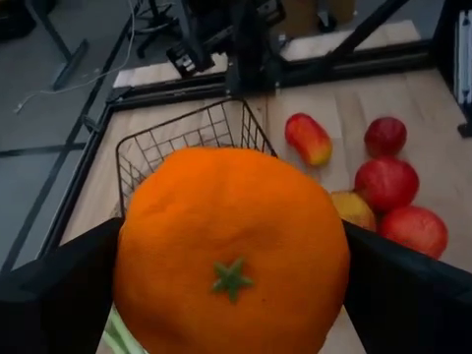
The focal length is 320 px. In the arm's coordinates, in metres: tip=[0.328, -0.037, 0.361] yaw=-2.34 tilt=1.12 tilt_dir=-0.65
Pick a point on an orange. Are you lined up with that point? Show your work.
Orange: pixel (229, 211)
Spot straight below the gripper: (229, 235)
Gap right in the image ≈ 0.004 m
Gap up in the image ≈ -0.014 m, ignoring height (the point only appears above the landing spot because of the viewpoint)
Image right, in the arm's axes = (cos(yaw), sin(yaw)) = (cos(-2.34), sin(-2.34)) = (-0.696, -0.718)
Image up, in the arm's axes = (-sin(yaw), cos(yaw)) = (0.718, -0.696)
Move = gap right × image right + gap up × image up = 0.004 × (-0.696, -0.718) + (-0.014) × (0.718, -0.696) = (-0.013, 0.007) m
Target = tip + move = (0.328, -0.037) + (-0.013, 0.007) = (0.315, -0.030) m
Length of the move = √((-0.013)² + 0.007²) = 0.015 m
Lined up (within 0.02 m)? 0.015 < 0.02, so yes
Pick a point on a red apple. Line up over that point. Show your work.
Red apple: pixel (412, 226)
Spot straight below the gripper: (229, 235)
Gap right in the image ≈ 0.186 m
Gap up in the image ≈ 0.161 m
Image right, in the arm's axes = (cos(yaw), sin(yaw)) = (cos(-2.34), sin(-2.34)) = (-0.696, -0.718)
Image up, in the arm's axes = (-sin(yaw), cos(yaw)) = (0.718, -0.696)
Move = gap right × image right + gap up × image up = 0.186 × (-0.696, -0.718) + 0.161 × (0.718, -0.696) = (-0.014, -0.246) m
Target = tip + move = (0.328, -0.037) + (-0.014, -0.246) = (0.314, -0.283) m
Length of the move = √((-0.014)² + (-0.246)²) = 0.246 m
Already lined up (within 0.02 m)? 0.246 ≥ 0.02, so no
